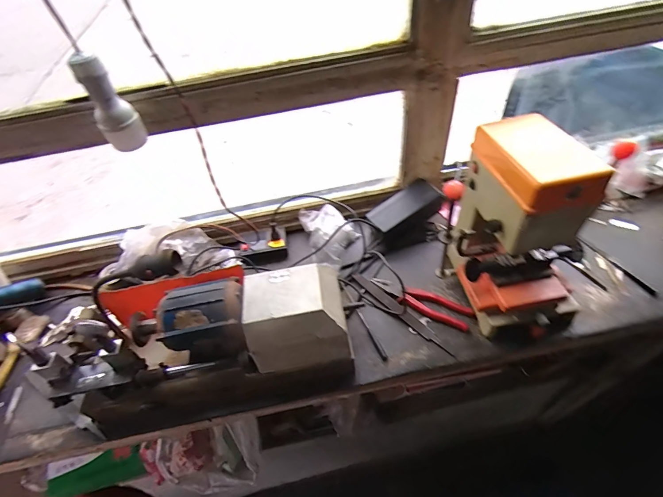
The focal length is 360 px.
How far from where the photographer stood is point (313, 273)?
0.545m

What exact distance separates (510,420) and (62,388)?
108.6 centimetres

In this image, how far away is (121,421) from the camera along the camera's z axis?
55.0cm

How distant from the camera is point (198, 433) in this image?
0.809 metres

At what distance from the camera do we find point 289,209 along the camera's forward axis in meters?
0.775

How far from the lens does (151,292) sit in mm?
575

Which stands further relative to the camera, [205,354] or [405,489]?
[405,489]

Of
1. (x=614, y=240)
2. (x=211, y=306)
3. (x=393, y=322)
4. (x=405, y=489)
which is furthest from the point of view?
(x=405, y=489)

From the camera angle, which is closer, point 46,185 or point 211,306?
point 211,306

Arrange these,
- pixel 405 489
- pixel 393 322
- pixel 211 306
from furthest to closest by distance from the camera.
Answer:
pixel 405 489, pixel 393 322, pixel 211 306

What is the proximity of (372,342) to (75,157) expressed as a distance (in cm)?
62.5

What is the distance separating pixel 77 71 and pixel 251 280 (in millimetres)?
414

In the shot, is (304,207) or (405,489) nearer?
(304,207)

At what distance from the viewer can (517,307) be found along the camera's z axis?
0.567 metres

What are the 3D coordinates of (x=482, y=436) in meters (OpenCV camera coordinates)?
(0.434, 0.541, 1.025)

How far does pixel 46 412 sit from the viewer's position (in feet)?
1.871

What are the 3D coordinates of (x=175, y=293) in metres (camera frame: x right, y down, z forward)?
(-0.241, 0.070, 0.549)

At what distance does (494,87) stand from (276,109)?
3.292 feet

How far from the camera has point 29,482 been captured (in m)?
0.754

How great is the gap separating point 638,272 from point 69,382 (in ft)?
3.247

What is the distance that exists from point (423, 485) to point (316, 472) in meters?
0.338

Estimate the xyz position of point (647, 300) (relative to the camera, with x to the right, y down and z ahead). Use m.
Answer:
(0.545, 0.091, 0.615)

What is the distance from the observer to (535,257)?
22.31 inches
